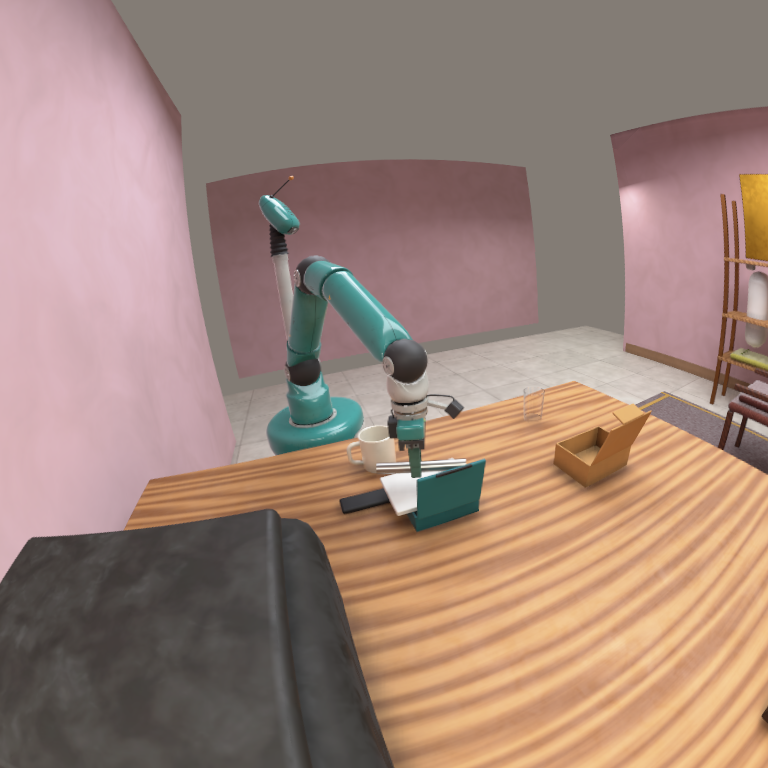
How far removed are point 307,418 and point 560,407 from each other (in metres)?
0.85

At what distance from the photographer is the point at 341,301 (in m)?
0.68

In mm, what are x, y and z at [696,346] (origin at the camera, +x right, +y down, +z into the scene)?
(3602, -432, 2831)

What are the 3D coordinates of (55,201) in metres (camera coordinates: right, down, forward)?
(-1.065, -0.591, 0.644)

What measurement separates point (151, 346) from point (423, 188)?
4.78m

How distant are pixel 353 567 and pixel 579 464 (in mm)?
531

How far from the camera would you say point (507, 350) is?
462.0cm

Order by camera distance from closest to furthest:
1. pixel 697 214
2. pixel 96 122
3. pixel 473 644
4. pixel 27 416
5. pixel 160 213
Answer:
pixel 473 644 < pixel 27 416 < pixel 96 122 < pixel 160 213 < pixel 697 214

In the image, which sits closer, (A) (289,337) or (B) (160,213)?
(A) (289,337)

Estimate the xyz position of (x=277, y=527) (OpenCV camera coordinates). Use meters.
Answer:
(-0.120, 0.161, 0.355)

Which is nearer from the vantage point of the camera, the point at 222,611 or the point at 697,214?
the point at 222,611

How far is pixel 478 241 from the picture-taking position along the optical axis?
5333mm

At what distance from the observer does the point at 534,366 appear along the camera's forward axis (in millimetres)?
3871

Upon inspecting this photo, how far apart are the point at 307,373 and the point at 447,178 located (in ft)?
16.95

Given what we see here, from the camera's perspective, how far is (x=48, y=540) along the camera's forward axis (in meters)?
0.29

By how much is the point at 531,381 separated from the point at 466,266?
2.75 metres

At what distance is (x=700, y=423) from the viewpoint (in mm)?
2018

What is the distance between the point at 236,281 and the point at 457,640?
5.04 meters

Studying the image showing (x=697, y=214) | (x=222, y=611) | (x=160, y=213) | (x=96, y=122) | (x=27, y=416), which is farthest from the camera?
(x=697, y=214)

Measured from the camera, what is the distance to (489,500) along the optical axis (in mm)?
700

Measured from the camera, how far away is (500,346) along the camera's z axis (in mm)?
4851

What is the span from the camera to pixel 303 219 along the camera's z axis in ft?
14.85

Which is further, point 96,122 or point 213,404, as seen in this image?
point 213,404
